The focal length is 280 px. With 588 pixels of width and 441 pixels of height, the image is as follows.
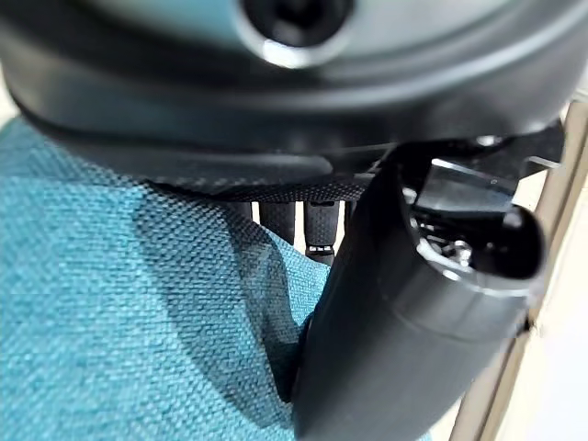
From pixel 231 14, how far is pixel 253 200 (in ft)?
0.152

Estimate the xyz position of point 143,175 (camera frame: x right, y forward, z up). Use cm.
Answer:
(-3.8, 6.5, 1.3)

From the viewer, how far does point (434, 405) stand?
7.5 centimetres

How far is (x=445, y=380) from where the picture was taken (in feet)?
0.224

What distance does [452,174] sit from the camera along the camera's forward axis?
0.060 meters

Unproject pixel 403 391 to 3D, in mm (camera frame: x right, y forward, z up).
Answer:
(25, 71, -41)

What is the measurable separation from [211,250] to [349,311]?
1.56 inches

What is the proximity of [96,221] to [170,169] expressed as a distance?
0.073ft

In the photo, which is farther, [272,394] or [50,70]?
[272,394]

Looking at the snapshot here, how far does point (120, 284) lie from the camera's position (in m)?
0.064

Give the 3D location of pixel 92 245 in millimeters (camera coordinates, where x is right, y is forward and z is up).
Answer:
(-49, 64, -3)

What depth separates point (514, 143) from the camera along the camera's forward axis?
0.061 m

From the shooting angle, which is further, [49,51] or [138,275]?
[138,275]

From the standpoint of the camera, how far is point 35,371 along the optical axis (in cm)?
5.0

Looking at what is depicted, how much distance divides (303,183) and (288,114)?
0.083ft

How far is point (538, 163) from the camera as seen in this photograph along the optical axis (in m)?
0.061

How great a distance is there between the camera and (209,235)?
75 millimetres

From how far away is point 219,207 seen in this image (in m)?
0.078

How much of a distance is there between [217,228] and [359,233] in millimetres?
38

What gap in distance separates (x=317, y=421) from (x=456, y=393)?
0.126ft
